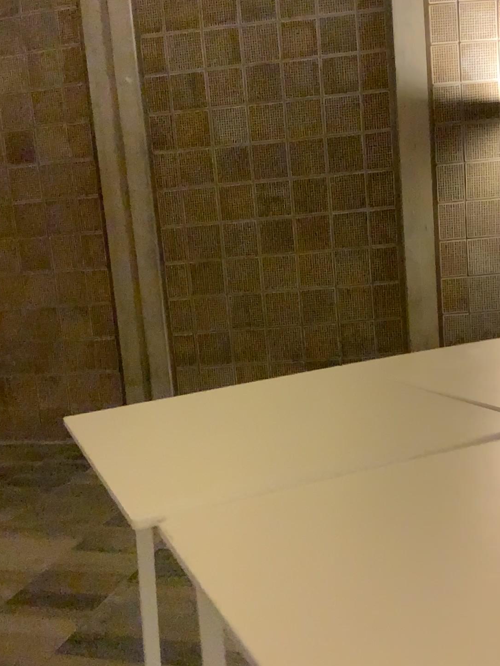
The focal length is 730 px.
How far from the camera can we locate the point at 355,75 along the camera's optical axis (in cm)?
479

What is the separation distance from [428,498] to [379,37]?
4489 millimetres

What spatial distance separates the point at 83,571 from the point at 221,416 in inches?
95.2

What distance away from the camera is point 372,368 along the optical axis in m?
1.51

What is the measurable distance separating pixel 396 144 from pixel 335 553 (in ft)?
14.6

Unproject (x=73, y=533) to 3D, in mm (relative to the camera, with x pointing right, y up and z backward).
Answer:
(-913, -1036, -3824)

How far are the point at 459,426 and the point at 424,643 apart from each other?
564 millimetres

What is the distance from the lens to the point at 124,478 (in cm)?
99

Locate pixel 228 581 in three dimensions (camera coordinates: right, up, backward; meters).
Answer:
(-0.02, -0.23, -0.67)

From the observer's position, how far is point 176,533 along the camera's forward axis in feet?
2.66

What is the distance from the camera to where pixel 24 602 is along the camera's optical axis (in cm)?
315

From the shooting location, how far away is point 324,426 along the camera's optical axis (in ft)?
3.75

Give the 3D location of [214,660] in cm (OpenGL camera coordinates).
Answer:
(-6, -53, -118)

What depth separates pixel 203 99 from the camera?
497cm

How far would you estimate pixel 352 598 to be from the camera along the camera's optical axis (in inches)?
24.5

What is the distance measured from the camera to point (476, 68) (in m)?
4.83
